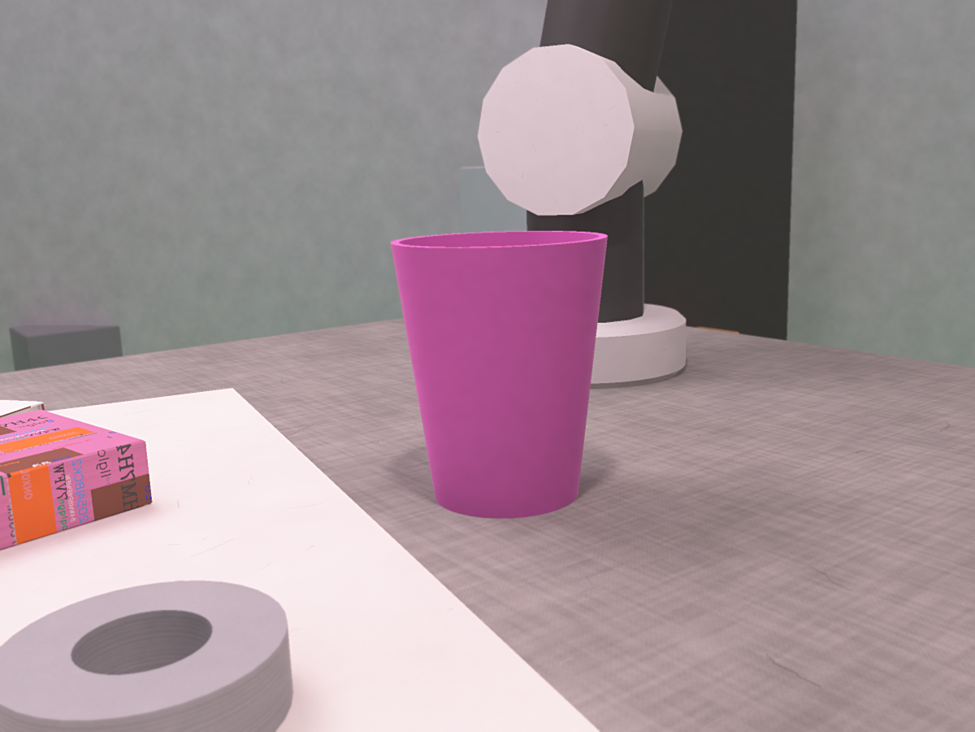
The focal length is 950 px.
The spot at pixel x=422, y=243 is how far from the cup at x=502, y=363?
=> 0.08 m.
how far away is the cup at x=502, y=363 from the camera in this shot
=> 0.33 m.
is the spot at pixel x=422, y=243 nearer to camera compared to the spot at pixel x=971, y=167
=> Yes.
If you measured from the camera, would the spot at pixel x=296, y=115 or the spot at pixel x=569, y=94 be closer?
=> The spot at pixel x=569, y=94.
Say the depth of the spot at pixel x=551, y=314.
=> 0.33 m.
